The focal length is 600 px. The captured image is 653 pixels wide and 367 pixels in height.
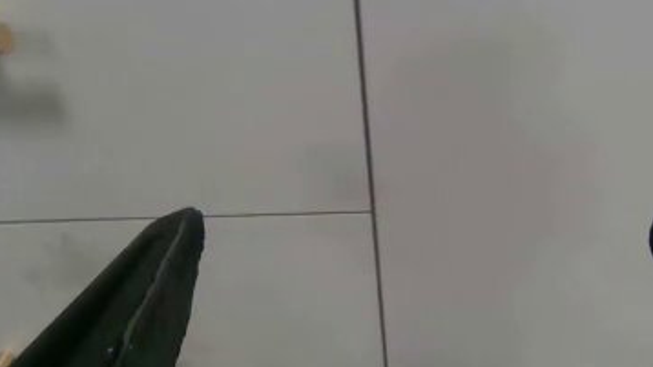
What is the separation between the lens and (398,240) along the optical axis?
1.066ft

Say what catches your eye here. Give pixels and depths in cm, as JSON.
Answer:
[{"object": "drawers", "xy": [263, 112], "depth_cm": 28.2}]

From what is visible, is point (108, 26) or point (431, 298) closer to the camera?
point (108, 26)

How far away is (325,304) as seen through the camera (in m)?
0.364

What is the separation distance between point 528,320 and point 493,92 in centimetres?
16.9

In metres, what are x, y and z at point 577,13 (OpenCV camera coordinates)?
(0.101, -0.068, 0.238)

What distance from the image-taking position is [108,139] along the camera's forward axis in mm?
299

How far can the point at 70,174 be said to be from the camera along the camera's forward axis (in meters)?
0.314

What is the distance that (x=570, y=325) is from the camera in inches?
14.26

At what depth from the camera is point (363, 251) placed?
0.332m

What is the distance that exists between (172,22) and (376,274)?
17.3 centimetres

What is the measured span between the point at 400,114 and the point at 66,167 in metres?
0.167

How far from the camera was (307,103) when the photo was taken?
0.905ft

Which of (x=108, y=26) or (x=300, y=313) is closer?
(x=108, y=26)

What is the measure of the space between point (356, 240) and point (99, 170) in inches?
5.30

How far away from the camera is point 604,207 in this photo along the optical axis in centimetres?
29.9

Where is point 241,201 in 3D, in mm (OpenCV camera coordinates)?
(-43, 10, 317)

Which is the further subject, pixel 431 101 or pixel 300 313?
pixel 300 313
